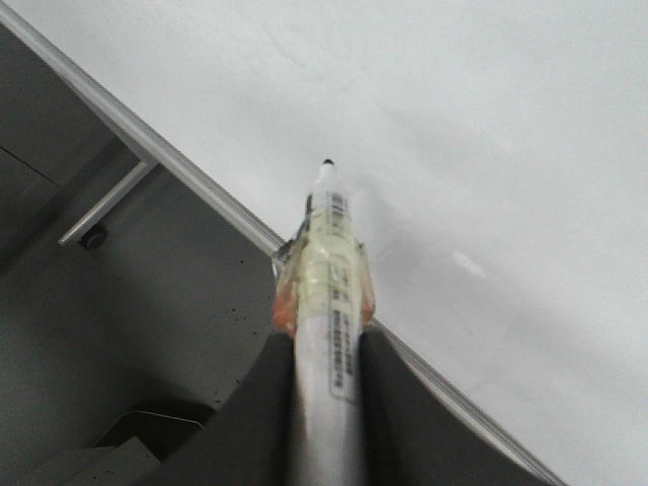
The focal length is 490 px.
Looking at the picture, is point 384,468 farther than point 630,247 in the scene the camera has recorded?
No

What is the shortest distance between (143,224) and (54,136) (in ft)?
0.950

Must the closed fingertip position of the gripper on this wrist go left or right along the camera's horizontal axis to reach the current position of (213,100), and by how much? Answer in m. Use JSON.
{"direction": "left", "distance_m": 0.068}

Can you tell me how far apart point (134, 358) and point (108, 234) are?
1.039 feet

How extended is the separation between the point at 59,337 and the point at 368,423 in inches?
50.26

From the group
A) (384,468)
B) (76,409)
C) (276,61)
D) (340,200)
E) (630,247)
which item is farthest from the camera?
(76,409)

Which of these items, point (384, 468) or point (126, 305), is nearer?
point (384, 468)

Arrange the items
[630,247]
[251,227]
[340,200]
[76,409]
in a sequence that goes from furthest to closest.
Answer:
[76,409], [251,227], [630,247], [340,200]

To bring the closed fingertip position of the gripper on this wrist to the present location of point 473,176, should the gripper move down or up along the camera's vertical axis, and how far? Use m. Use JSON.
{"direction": "up", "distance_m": 0.055}

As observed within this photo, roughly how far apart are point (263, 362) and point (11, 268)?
135.9 centimetres

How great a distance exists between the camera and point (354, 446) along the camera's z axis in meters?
0.085

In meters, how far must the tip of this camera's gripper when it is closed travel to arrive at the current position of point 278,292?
0.028

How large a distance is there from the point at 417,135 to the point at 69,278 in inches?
47.75

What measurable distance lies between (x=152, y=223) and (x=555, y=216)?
1.164 m

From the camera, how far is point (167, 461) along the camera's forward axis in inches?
2.65

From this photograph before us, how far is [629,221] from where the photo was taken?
0.177 m

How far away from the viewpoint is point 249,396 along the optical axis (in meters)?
0.085

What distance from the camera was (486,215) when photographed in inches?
8.38

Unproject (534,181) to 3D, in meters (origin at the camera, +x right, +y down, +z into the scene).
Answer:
(0.080, -0.020, 0.193)

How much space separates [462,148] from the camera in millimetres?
205

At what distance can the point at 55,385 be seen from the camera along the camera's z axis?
114.0 centimetres

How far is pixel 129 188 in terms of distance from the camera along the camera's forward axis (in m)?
1.200

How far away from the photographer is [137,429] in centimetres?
95.5

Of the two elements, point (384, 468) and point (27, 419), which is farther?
point (27, 419)

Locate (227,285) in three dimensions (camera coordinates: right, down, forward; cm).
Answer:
(-23.8, 12.4, 117.1)

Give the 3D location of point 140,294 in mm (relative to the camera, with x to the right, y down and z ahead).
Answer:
(-448, 147, 1188)

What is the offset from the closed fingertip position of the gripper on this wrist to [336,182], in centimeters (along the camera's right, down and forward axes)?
(0.2, -4.7, 3.9)
